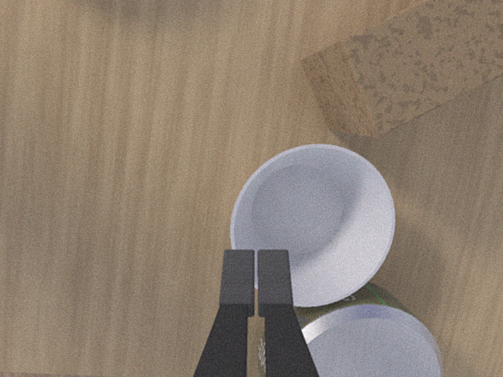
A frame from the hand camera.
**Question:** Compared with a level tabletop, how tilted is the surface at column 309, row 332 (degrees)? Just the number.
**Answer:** 45

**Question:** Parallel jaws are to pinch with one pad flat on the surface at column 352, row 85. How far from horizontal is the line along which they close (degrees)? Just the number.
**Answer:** 0

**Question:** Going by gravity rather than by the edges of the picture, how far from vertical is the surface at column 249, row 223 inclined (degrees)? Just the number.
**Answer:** 23

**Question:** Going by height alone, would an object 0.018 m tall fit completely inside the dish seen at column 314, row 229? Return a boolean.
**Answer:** True

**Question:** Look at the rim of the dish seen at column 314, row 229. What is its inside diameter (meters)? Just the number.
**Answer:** 0.066

